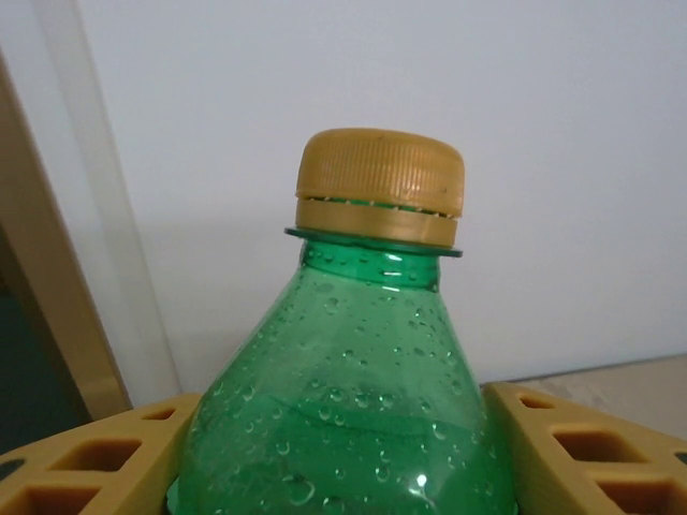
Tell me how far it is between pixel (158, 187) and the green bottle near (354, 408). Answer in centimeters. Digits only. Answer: 37.5
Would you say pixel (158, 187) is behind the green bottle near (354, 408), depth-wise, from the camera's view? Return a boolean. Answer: True
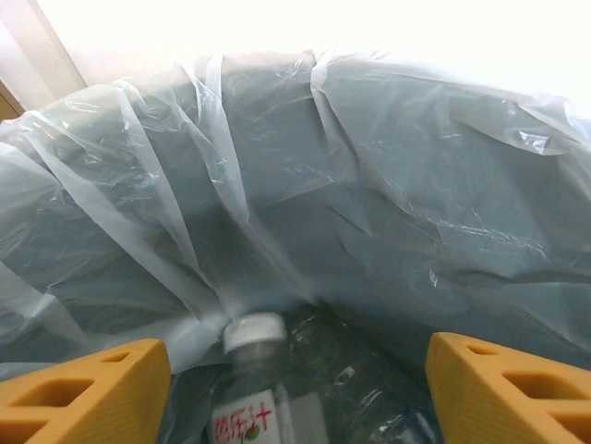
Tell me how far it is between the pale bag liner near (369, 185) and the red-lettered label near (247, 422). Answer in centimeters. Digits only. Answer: 15.4
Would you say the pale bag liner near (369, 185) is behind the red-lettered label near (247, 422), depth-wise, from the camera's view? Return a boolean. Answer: False
